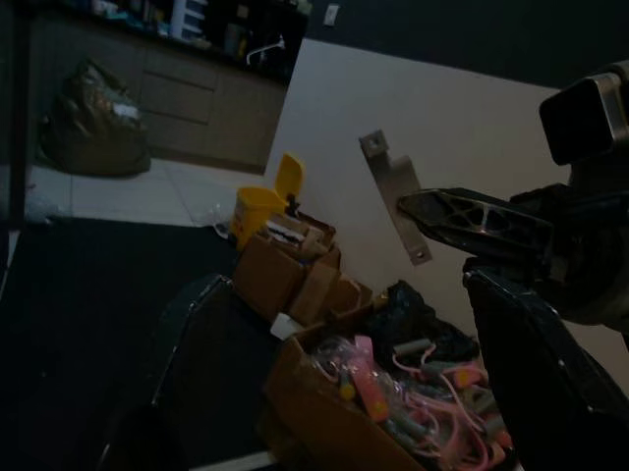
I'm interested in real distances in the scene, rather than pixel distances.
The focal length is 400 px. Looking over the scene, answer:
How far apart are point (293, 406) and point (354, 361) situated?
179 millimetres

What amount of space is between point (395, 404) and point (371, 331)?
24.6 cm

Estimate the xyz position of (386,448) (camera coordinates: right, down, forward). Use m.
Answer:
(0.124, 0.413, 0.752)

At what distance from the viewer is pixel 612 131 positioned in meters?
0.194

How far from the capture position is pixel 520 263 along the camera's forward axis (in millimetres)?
186

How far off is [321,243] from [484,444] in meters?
0.812

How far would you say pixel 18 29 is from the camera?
3.517 ft

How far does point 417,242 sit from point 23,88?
142.8 cm

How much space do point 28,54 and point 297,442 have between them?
128.5cm

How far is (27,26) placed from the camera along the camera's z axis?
1103 millimetres

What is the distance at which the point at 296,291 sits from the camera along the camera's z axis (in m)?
1.301

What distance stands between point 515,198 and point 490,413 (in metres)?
0.804

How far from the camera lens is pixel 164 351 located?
74mm

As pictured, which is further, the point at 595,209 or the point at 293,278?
the point at 293,278

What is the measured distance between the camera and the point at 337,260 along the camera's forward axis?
1.445 m

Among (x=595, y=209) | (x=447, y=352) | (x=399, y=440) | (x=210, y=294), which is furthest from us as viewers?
(x=447, y=352)

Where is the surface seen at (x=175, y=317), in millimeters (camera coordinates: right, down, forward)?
(-30, 18, 83)

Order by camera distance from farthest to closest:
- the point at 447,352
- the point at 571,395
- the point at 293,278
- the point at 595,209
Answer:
the point at 293,278, the point at 447,352, the point at 595,209, the point at 571,395

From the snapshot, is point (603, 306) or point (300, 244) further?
point (300, 244)

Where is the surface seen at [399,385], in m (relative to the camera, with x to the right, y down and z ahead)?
(0.172, 0.339, 0.875)

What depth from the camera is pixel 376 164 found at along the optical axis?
0.202m

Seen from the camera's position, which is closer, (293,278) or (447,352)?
(447,352)

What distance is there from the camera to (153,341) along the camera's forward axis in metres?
0.079
